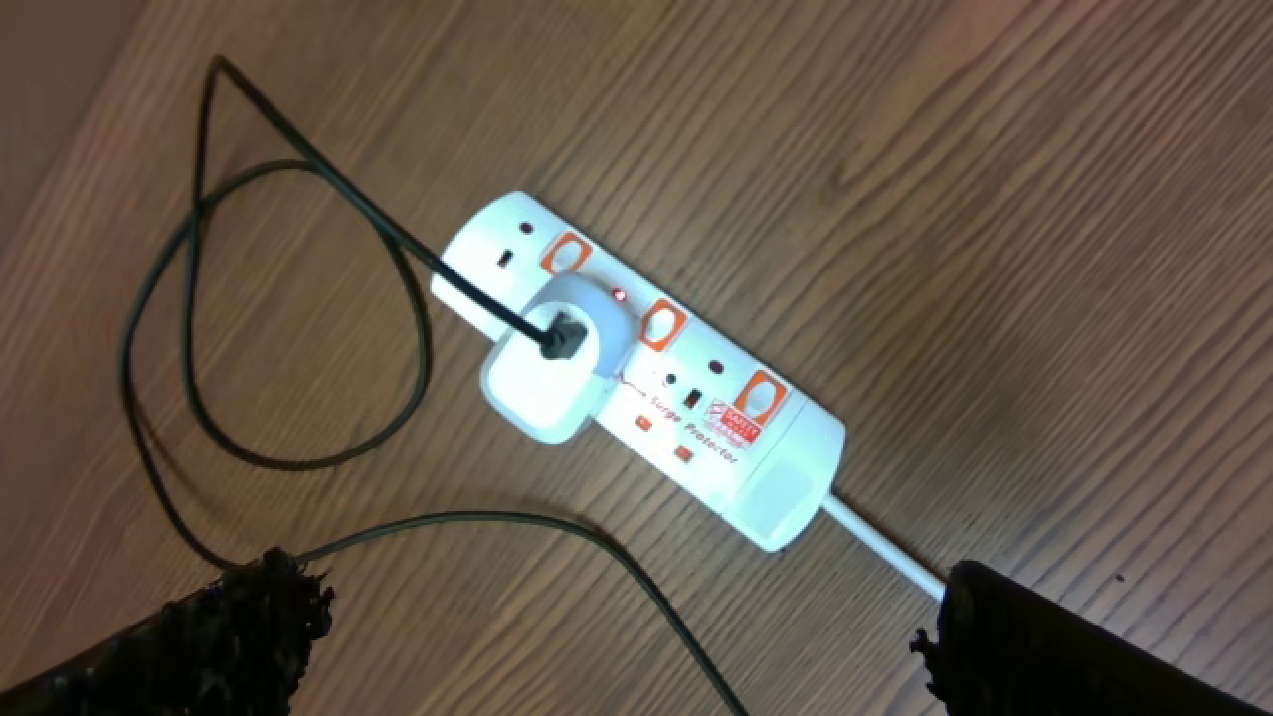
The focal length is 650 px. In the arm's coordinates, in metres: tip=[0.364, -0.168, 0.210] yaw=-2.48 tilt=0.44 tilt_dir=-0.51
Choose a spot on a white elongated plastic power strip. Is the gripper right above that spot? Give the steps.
White elongated plastic power strip: at (719, 420)
Spot straight below the gripper: (711, 424)
Error right in the image ≈ 0.003 m
Error up in the image ≈ 0.001 m
Image right, in the arm's axes = (cos(yaw), sin(yaw)) = (cos(-2.48), sin(-2.48)) = (-0.789, -0.614)
Image up, in the arm's axes = (-sin(yaw), cos(yaw)) = (0.614, -0.789)
Move = error right × image right + error up × image up = 0.003 × (-0.789, -0.614) + 0.001 × (0.614, -0.789) = (-0.002, -0.003) m
Target = tip + move = (0.364, -0.168) + (-0.002, -0.003) = (0.362, -0.171) m
Distance to move = √((-0.002)² + (-0.003)²) = 0.004 m
Lined up (within 0.02 m)? 0.004 < 0.02, so yes
